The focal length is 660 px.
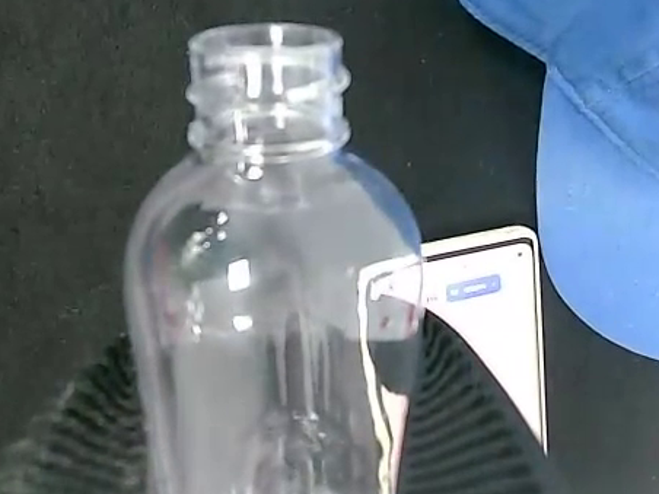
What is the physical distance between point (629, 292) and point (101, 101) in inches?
8.01

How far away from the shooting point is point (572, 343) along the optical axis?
0.274m

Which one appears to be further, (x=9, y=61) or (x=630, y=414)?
(x=630, y=414)

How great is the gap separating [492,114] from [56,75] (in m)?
0.151

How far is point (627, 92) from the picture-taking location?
20.5 centimetres

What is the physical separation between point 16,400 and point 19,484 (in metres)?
0.150

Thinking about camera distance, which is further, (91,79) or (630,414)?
(630,414)

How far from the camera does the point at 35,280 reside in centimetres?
21.3

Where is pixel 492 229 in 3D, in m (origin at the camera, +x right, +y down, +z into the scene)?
(0.062, -0.007, 0.254)

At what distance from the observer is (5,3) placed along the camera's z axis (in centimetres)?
19.5

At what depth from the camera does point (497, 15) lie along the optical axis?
219 millimetres

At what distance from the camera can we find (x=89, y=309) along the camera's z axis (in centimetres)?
21.9

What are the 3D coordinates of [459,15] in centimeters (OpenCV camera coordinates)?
(4.6, -8.2, 23.5)

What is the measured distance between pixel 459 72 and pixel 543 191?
0.180ft

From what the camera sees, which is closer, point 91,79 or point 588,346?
point 91,79

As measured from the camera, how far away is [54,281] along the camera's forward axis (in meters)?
0.214

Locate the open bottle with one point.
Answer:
(271, 268)

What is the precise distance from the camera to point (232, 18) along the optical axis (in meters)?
0.213
